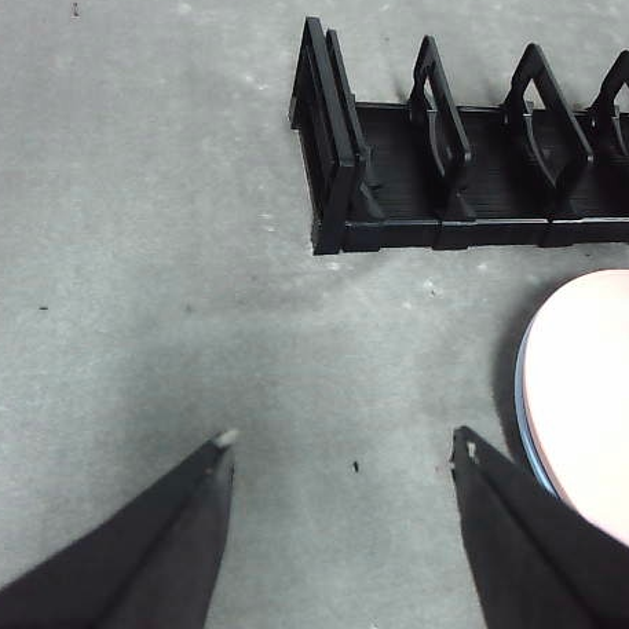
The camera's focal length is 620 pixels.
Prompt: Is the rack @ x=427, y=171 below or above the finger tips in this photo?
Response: above

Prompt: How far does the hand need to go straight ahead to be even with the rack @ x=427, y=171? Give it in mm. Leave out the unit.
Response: 323

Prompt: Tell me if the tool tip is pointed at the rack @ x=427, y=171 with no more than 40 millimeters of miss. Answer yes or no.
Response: no

